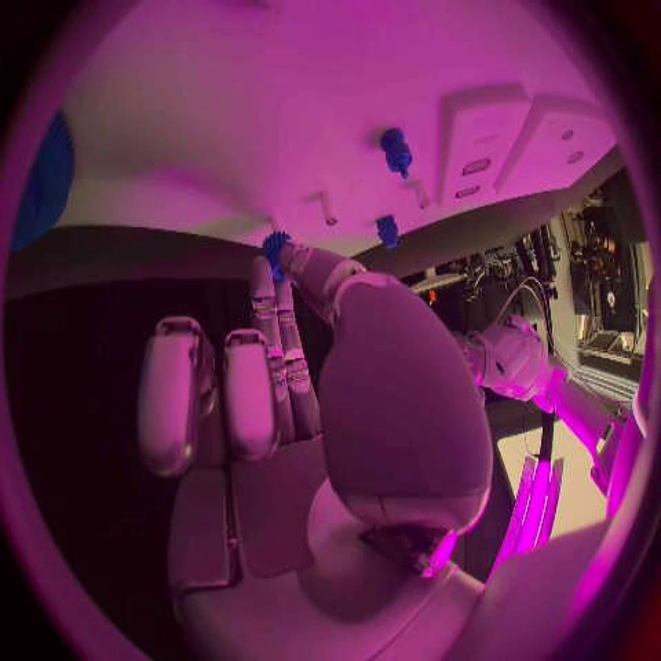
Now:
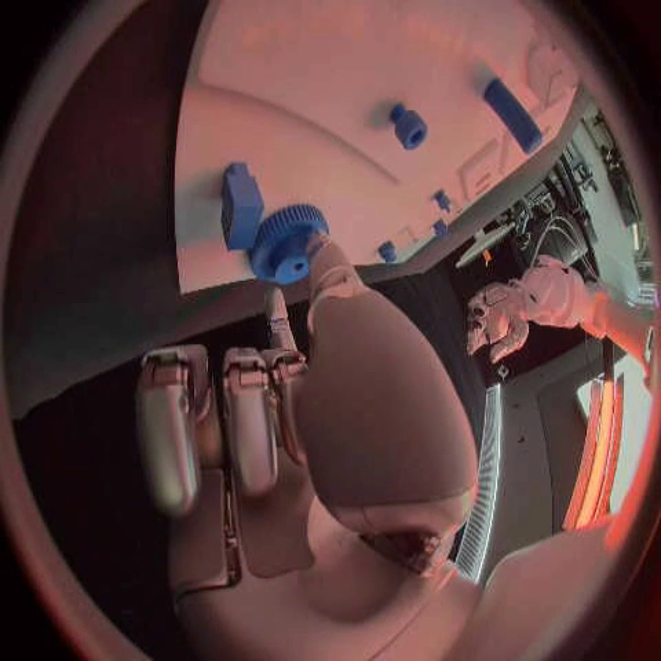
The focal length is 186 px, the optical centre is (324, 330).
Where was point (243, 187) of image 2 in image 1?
moved
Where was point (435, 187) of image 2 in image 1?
[385, 108]
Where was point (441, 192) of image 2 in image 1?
[397, 134]
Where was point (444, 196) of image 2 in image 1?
[402, 143]
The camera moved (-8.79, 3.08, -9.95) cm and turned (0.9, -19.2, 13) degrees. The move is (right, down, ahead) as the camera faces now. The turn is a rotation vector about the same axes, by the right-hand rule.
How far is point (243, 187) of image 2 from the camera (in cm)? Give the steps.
Same point in image 1: it moved, so can't triangulate
Depth ≈ 5.8 cm
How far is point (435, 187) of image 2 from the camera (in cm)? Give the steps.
Same point in image 1: (385, 108)
Lens distortion: too large to triangulate
Depth ≈ 15.1 cm
